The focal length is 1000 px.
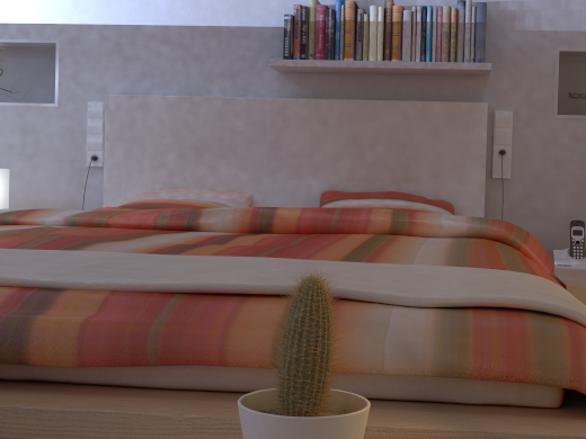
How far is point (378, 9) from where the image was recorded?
13.4 ft

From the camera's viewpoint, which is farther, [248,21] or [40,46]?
[40,46]

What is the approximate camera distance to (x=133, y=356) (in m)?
1.44

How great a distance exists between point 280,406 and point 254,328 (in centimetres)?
29

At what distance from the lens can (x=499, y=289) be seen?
61.4 inches

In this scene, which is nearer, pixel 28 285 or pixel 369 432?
pixel 369 432

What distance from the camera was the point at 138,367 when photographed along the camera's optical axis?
148 cm

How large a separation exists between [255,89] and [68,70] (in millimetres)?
850

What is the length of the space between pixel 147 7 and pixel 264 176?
93 cm

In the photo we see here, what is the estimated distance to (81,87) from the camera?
14.8 ft

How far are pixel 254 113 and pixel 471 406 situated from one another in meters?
2.98

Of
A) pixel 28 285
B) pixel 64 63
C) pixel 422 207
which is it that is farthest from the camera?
pixel 64 63

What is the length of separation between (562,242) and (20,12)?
8.52 feet

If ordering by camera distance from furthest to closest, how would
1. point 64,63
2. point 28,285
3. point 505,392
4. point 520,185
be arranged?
point 64,63 → point 520,185 → point 28,285 → point 505,392

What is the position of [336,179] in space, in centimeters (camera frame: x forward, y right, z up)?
(423, 19, 17)

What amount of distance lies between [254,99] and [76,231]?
1.52 meters

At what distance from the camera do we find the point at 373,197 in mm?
4099

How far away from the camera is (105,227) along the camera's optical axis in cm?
331

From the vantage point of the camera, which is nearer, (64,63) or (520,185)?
(520,185)

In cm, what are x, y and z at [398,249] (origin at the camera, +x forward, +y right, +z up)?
(253, 27, -8)

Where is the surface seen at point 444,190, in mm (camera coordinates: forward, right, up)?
(4165, 637, 121)

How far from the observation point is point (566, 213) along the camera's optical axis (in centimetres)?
419

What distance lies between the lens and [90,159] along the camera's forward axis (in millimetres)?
4482
